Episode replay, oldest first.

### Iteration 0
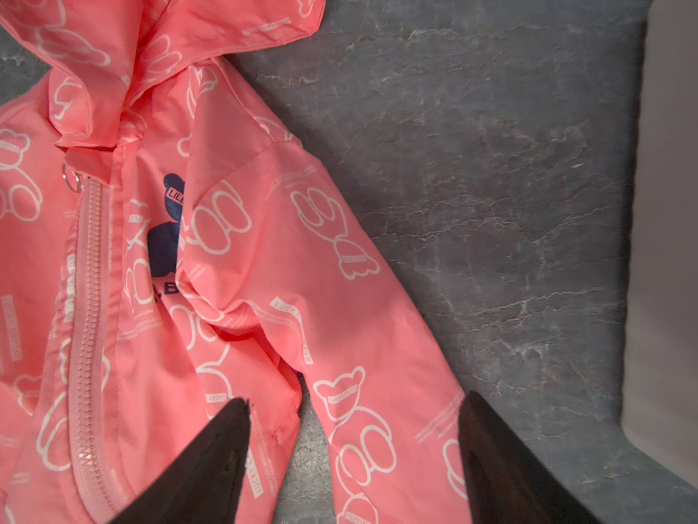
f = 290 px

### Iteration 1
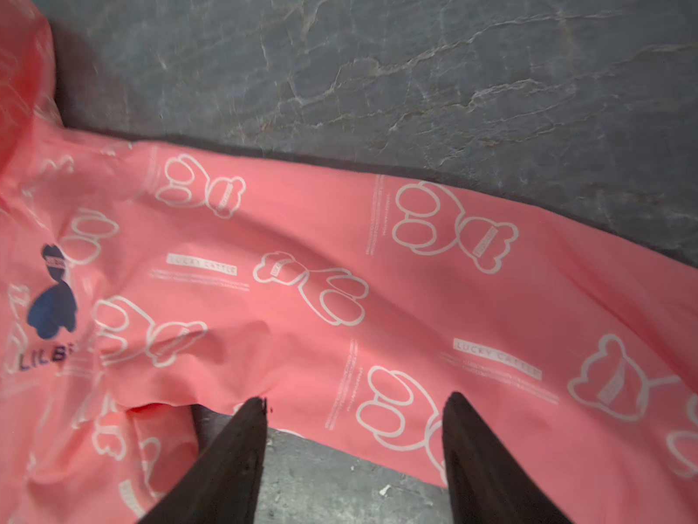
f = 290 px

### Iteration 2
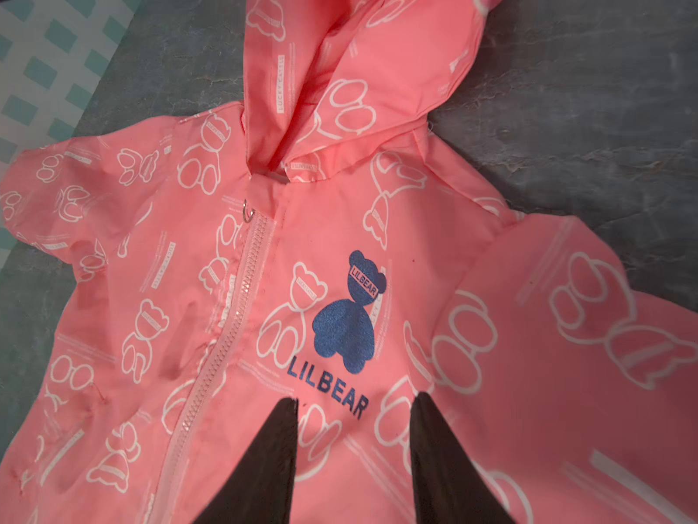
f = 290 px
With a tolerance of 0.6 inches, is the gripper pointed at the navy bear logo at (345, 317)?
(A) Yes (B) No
B

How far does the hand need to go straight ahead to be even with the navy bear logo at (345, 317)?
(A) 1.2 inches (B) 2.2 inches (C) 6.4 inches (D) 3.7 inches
D

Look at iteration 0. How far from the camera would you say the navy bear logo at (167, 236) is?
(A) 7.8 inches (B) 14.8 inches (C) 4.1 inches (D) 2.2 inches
A

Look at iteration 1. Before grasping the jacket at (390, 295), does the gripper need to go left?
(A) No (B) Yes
A

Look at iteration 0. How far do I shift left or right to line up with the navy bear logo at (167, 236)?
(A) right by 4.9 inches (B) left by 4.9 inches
B

